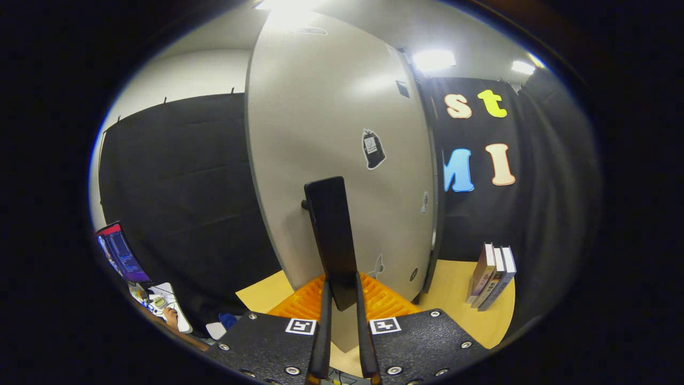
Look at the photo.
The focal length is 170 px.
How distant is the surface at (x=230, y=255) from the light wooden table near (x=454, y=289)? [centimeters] Just about 128.8 centimeters.
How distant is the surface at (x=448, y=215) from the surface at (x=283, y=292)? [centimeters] Just about 107.9 centimeters.
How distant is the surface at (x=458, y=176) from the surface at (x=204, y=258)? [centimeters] Just about 179.1 centimeters.
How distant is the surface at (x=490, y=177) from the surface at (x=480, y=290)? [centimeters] Just about 80.3 centimeters.
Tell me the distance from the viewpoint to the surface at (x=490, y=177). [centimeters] 80.9 centimeters.
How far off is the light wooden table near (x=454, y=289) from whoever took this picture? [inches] Approximately 19.9 inches.
